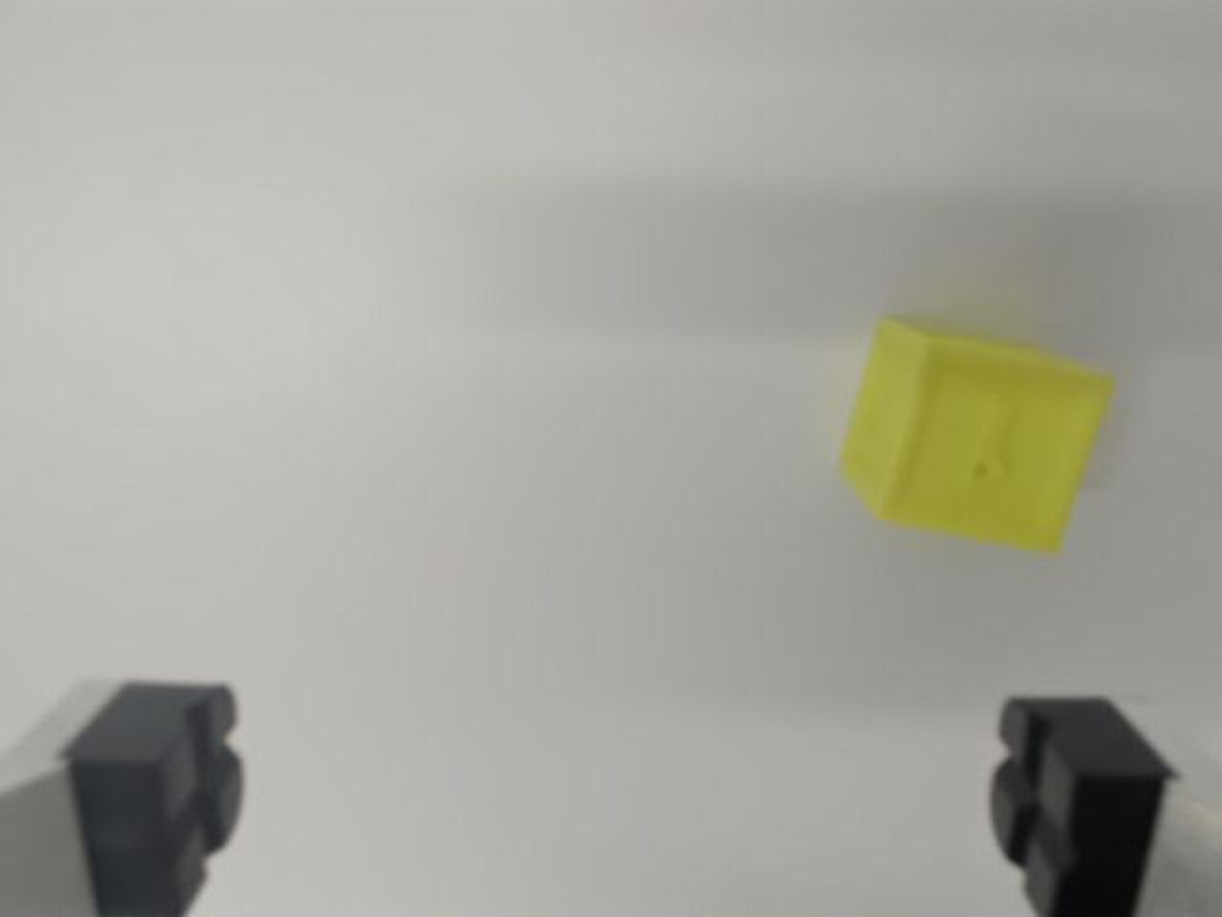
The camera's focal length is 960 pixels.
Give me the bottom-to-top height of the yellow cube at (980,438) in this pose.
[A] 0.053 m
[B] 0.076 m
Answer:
A
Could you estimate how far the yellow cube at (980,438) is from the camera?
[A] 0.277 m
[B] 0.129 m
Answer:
A
